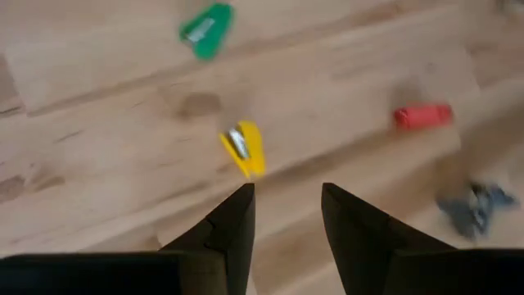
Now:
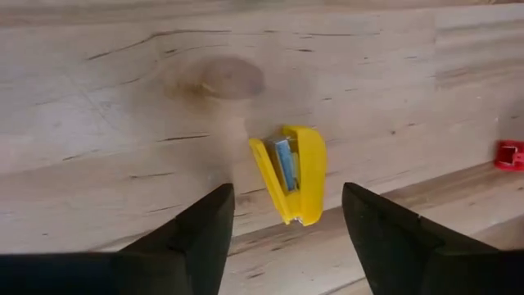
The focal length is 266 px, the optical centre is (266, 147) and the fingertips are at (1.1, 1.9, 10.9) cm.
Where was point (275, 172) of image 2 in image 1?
[234, 149]
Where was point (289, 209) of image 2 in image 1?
[247, 168]
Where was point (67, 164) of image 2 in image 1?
[121, 163]
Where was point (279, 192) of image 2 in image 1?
[238, 159]
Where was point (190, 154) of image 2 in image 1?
[186, 148]
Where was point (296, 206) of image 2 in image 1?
[250, 166]
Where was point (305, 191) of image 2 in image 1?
[254, 157]
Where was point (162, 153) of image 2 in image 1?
[171, 150]
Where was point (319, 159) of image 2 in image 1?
[257, 138]
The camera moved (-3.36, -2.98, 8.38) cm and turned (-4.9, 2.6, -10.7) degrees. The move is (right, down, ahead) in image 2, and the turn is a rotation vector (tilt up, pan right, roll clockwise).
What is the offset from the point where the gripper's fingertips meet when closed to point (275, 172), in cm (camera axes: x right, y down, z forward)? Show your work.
Same point in image 1: (234, 149)
Lens distortion: small
With the camera's turn undone = (234, 149) rotated by (4.9, -2.6, 10.7) degrees = (224, 119)
Shift in y = 119 − 172 = -53 px
Pixels from centre = 119 − 147 = -28 px
Depth = (focal length × move down − pixels from centre × move ahead) ÷ shift = (266 × (-2.98) − (-28) × 8.38) ÷ (-53) = (-792.68 − (-234.64)) ÷ (-53) = -558.04 ÷ (-53) = 10.5 cm
Right of the camera = (x − centre x) × depth ÷ focal length = (275 − 266) × 10.5 ÷ 266 = 0.4 cm
Down from the camera = (y − centre y) × depth ÷ focal length = (172 − 147) × 10.5 ÷ 266 = 1.0 cm
From the fingertips = (right, down, depth) − fingertips = (0.4, 1.0, 10.5) − (1.1, 1.9, 10.9) = (-0.7, -0.9, -0.4) cm
Between the fingers? yes
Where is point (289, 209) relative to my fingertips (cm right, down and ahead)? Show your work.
Same point in image 1: (247, 168)
Lens distortion: small
With the camera's turn undone = (247, 168) rotated by (4.9, -2.6, 10.7) degrees = (233, 140)
Shift in y = 140 − 209 = -69 px
Pixels from centre = 140 − 147 = -7 px
Depth = (focal length × move down − pixels from centre × move ahead) ÷ shift = (266 × (-2.98) − (-7) × 8.38) ÷ (-69) = (-792.68 − (-58.66)) ÷ (-69) = -734.02 ÷ (-69) = 10.6 cm
Right of the camera = (x − centre x) × depth ÷ focal length = (289 − 266) × 10.6 ÷ 266 = 0.9 cm
Down from the camera = (y − centre y) × depth ÷ focal length = (209 − 147) × 10.6 ÷ 266 = 2.5 cm
From the fingertips = (right, down, depth) − fingertips = (0.9, 2.5, 10.6) − (1.1, 1.9, 10.9) = (-0.2, 0.6, -0.3) cm
Between the fingers? yes
